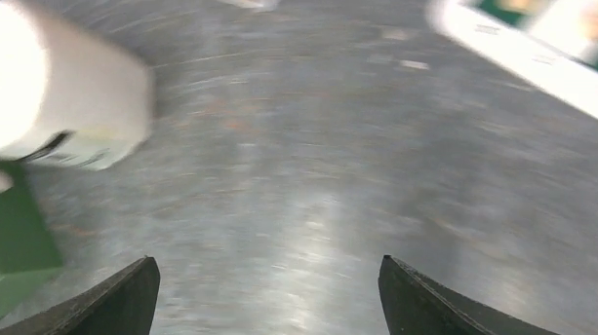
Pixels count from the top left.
**If we cropped this photo down to only its left half, would the part of the board at [589, 38] still be in it?**
No.

**If the gripper closed right now aiming at the toilet roll, on which side of the toilet roll, from the camera's view, would the gripper close, left or right?**
Right.

**If a perception system reported the toilet roll's side relative to the gripper in the camera view with left and right swapped by a bug, which side would it report, right or left?**
Right.

